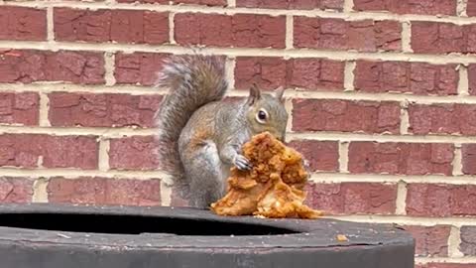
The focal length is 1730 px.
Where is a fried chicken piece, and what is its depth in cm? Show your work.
Location: (267, 183)
Edges: (213, 210), (302, 165)
Size in the image = √((302 − 213)² + (210 − 165)²) = 100 px
Physical size ≈ 13.0 cm
Distance = focal length × physical size / size in the image = 1730 × 13.0 / 100 = 224.9 cm
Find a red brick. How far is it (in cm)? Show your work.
Location: (111, 26)
Edges: (55, 24), (168, 28)
Size in the image = √((168 − 55)² + (28 − 24)²) = 113 px
Physical size ≈ 19.5 cm
Distance = focal length × physical size / size in the image = 1730 × 19.5 / 113 = 298.5 cm
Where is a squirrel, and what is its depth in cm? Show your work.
Location: (208, 125)
Edges: (200, 206), (216, 56)
Size in the image = √((216 − 200)² + (206 − 56)²) = 151 px
Physical size ≈ 22.8 cm
Distance = focal length × physical size / size in the image = 1730 × 22.8 / 151 = 261.2 cm
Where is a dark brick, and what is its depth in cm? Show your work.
Location: (345, 116)
Edges: (293, 114), (399, 117)
Size in the image = √((399 − 293)² + (117 − 114)²) = 106 px
Physical size ≈ 18.6 cm
Distance = focal length × physical size / size in the image = 1730 × 18.6 / 106 = 303.6 cm
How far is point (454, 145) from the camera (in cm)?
307.5
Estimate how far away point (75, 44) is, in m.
2.98
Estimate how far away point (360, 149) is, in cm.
303.7
